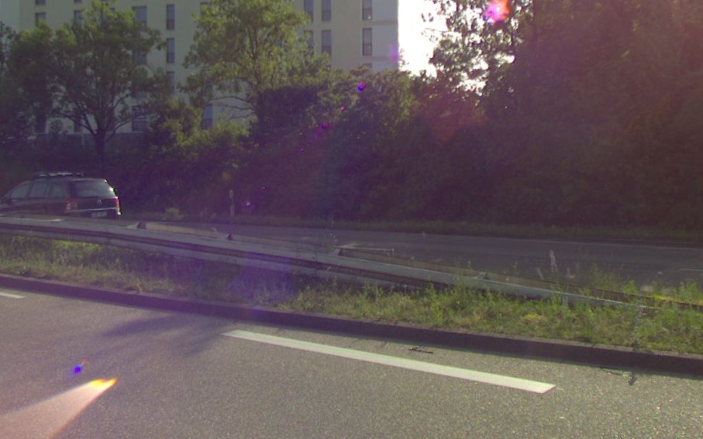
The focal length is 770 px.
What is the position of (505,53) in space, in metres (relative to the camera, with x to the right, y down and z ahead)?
(4.73, -5.02, 24.23)

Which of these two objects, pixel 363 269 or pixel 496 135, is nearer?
pixel 363 269

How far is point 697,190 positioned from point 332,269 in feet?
44.9

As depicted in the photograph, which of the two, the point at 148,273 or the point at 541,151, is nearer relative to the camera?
the point at 148,273

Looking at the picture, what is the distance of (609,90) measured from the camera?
21.0 m

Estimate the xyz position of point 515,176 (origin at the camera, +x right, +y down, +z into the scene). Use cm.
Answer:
(459, -121, 2238)

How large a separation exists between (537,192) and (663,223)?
3.34 meters

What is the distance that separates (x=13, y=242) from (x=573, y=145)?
14726 millimetres

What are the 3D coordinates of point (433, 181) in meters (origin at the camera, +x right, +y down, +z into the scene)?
(2.48, -1.15, 23.97)

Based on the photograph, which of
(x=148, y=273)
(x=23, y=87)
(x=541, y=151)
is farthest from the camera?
(x=23, y=87)

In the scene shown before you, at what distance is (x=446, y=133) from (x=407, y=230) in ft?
16.3

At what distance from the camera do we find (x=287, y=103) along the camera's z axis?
96.6 feet

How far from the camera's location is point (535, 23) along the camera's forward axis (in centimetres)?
2224

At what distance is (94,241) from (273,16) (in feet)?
64.0

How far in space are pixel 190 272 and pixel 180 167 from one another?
2375cm

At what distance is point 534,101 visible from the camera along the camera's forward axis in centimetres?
2316

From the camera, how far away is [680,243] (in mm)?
17435

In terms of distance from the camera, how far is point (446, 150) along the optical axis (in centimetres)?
2507

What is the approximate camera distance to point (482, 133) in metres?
25.4

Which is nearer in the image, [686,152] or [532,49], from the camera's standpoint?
[686,152]

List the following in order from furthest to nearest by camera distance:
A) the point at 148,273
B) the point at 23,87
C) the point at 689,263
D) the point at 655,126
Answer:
the point at 23,87 > the point at 655,126 > the point at 689,263 > the point at 148,273

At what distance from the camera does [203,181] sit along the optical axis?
3244 cm

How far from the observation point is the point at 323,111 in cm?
2925
